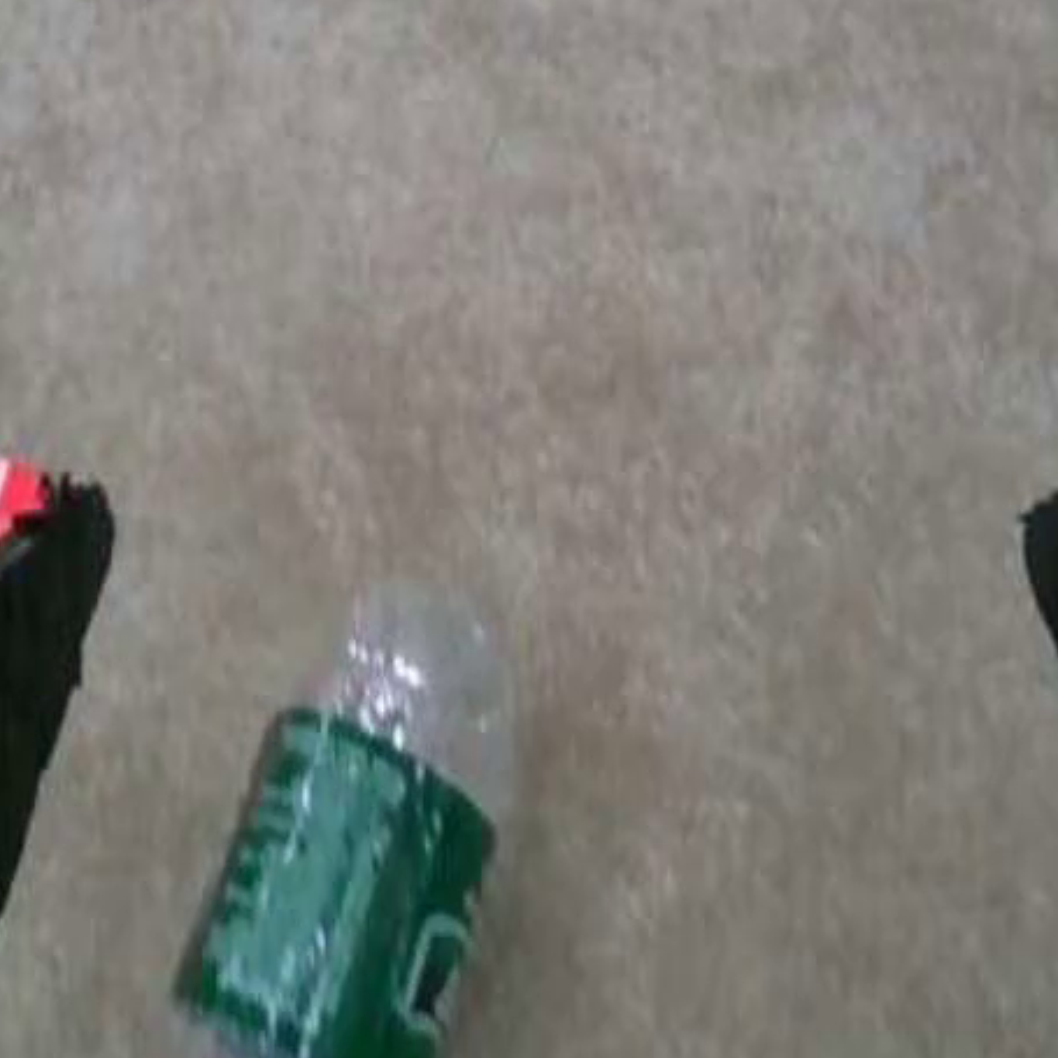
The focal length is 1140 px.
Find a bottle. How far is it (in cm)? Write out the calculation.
Pixel: (331, 942)
Edges: (209, 903), (458, 968)
Size in pixels = √((458 - 209)² + (968 - 903)²) = 257 px
True size ≈ 5.5 cm
Depth = focal length · true size / size in pixels = 1140 · 5.5 / 257 = 24.4 cm
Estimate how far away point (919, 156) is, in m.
0.399
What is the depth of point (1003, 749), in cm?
30.4
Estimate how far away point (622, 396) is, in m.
0.365
